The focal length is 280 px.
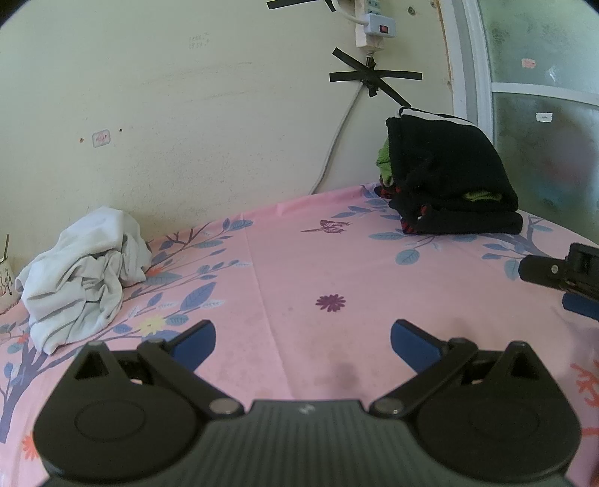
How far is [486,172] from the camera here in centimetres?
32.6

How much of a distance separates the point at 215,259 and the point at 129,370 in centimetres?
28.9

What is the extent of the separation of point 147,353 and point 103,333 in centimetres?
21.3

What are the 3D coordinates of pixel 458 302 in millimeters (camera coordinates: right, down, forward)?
(134, 41, 216)

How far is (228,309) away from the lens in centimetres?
24.9

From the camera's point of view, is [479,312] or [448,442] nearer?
[448,442]

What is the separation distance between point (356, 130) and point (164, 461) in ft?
1.83

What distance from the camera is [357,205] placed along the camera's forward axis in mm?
502

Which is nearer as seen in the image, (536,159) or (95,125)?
(95,125)

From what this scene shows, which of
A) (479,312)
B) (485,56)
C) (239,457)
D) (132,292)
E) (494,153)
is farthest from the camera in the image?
(485,56)

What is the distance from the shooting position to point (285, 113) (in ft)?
1.45

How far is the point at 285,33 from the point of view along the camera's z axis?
0.38 meters

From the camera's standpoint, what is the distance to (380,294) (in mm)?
244

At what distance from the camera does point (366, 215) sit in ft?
1.45

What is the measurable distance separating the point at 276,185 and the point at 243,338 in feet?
1.12

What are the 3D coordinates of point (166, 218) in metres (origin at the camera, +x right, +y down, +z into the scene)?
(-0.246, -0.063, 0.439)

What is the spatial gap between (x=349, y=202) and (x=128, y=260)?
0.39m

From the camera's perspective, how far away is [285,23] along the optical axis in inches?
14.43

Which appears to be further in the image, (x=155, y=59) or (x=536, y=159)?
(x=536, y=159)

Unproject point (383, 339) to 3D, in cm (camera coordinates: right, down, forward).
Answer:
(5.7, 6.3, 19.3)

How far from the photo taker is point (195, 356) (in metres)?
0.11

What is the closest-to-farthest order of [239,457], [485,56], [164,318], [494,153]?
[239,457] → [164,318] → [494,153] → [485,56]

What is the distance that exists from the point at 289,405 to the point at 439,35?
0.79m
